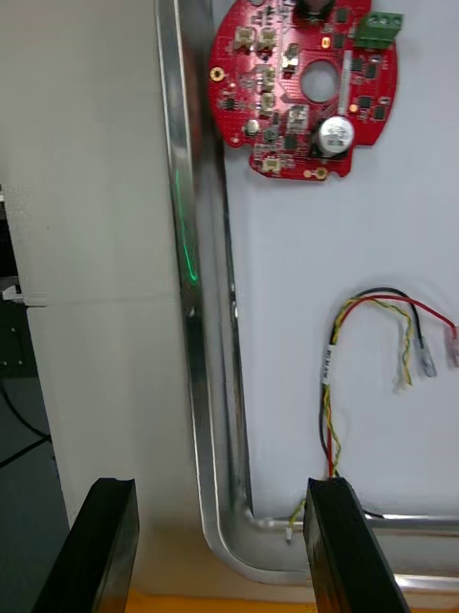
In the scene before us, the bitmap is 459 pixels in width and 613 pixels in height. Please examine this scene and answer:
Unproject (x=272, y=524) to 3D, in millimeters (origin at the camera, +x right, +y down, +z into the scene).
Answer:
(31, 135, 232)

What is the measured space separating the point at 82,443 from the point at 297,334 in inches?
6.23

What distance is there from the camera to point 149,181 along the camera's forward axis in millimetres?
206

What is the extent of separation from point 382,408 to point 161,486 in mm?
148

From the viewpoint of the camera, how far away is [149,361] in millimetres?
228

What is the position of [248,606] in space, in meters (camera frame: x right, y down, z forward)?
(0.018, 0.204, 0.253)

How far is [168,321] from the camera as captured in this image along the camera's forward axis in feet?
0.724

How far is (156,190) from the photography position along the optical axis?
0.206 m

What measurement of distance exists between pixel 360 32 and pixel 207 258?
0.123m

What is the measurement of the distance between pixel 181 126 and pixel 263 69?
4.9cm

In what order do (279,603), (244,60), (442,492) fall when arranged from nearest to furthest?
(244,60) → (442,492) → (279,603)

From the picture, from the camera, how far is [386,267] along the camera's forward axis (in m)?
0.197

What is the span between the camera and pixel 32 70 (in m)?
0.202

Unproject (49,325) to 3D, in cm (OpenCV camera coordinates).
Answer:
(-10.7, 1.2, 23.3)

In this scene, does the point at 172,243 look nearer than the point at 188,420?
Yes

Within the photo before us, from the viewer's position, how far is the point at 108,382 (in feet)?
0.773

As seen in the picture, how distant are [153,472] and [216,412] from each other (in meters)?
0.081

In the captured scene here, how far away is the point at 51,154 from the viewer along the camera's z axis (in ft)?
0.691

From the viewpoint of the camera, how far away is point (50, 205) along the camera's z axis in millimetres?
217

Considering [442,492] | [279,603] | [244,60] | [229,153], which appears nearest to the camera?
[244,60]

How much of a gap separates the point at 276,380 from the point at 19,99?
0.213 metres

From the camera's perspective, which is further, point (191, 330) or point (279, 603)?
point (279, 603)
